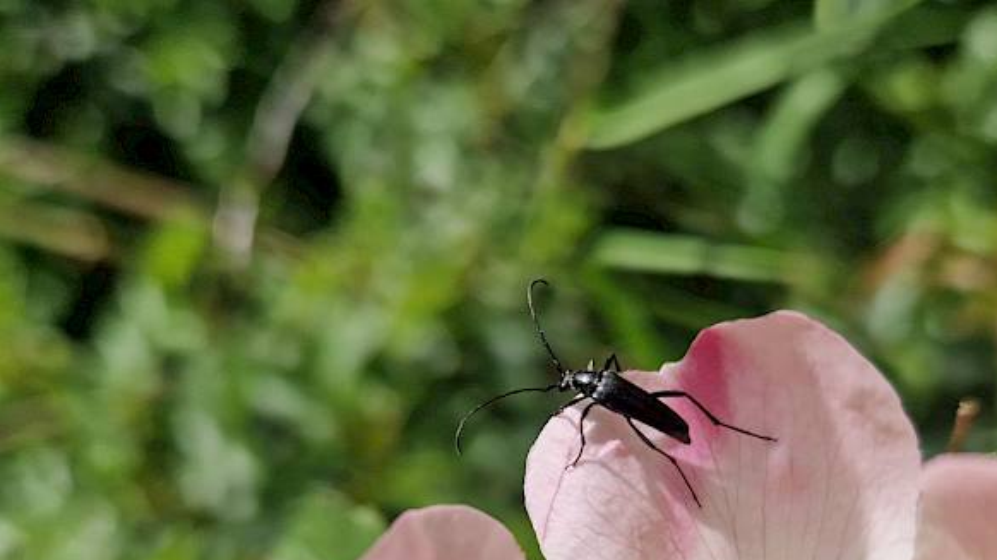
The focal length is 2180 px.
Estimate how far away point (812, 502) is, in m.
0.107
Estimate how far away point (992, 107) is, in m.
0.149
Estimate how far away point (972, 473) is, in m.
0.097
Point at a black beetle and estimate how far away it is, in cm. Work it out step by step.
Location: (614, 401)
Edge pixels: (483, 401), (775, 439)
Apparent span = √((775 − 483)² + (439 − 401)²) = 294 px
Actual span ≈ 1.4 cm
Distance = focal length × actual span ÷ apparent span = 2180 × 1.4 ÷ 294 = 10.4 cm
